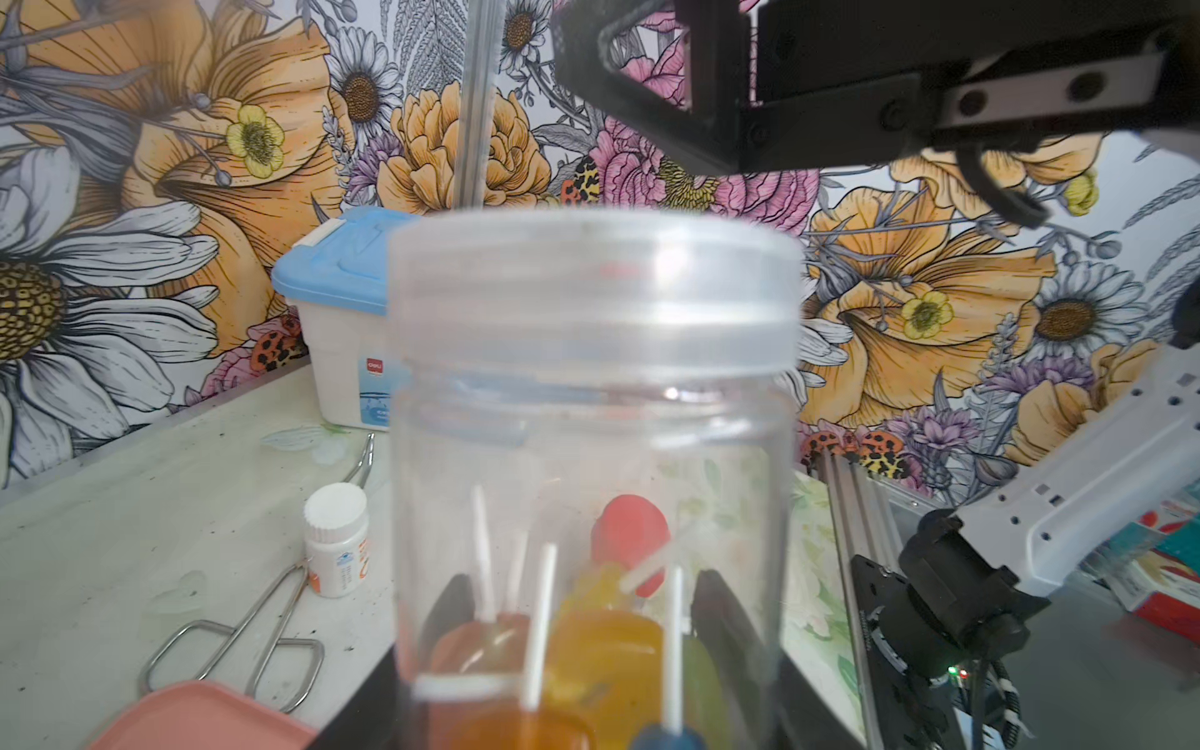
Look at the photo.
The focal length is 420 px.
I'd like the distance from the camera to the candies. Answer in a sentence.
The candies is at a depth of 71 millimetres.
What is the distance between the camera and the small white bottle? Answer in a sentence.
The z-distance from the camera to the small white bottle is 320 millimetres.
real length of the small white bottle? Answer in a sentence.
In the real world, the longest dimension of the small white bottle is about 92 millimetres.
